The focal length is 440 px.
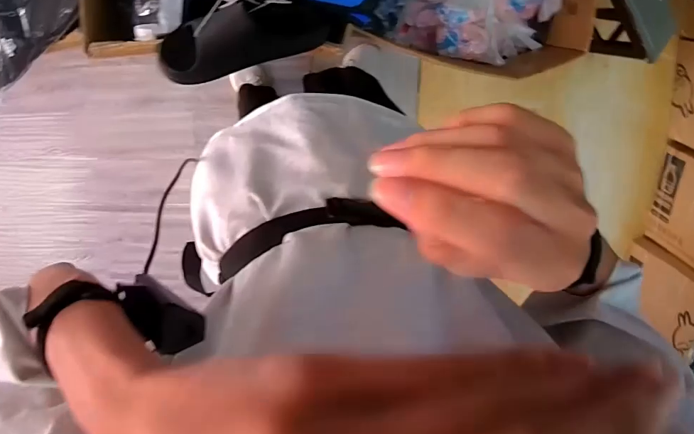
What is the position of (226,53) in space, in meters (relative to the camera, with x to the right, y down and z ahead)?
(-0.169, -0.226, 0.564)

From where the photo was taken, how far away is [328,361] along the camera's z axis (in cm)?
10.0

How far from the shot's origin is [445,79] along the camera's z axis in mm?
1661

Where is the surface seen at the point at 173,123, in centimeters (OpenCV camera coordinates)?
(-62.6, -32.9, 146.4)

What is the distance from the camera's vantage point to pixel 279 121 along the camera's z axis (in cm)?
53.1

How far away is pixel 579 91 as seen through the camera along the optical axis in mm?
2021

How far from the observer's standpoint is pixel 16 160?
133.9 cm

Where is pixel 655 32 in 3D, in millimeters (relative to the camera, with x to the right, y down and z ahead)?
(1196, -623, 1235)

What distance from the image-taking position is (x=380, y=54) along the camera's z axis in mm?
1472

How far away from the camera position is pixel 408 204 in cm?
15.5

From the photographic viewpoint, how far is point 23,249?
145.3cm

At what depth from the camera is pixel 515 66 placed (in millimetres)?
1216
